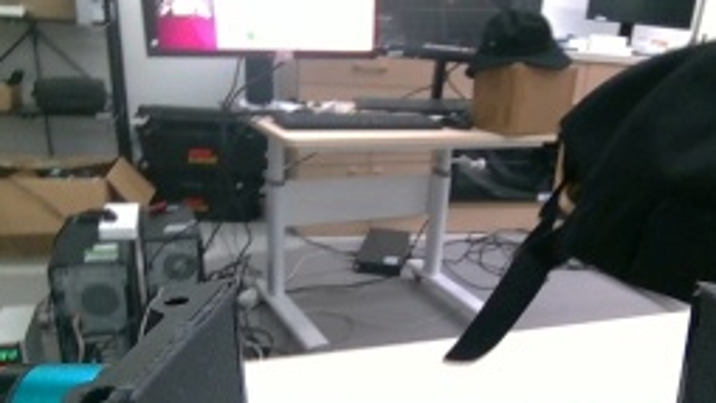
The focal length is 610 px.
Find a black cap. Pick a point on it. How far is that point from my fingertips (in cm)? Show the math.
Where the fingertips would meet: pixel (455, 327), depth ~ 11.4 cm
Black cap: pixel (517, 35), depth ~ 159.8 cm
Ahead = object depth - fingertip depth = 159.8 - 11.4 = 148.4 cm
Right of the fingertips ~ 28.8 cm
Down from the fingertips ~ -66.8 cm
Straight-line distance = sqrt(ahead**2 + right**2 + down**2) = sqrt(148.4**2 + 28.8**2 + (-66.8)**2) = 165.3 cm
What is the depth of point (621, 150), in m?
0.240
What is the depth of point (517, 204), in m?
3.023
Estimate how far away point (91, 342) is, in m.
1.426
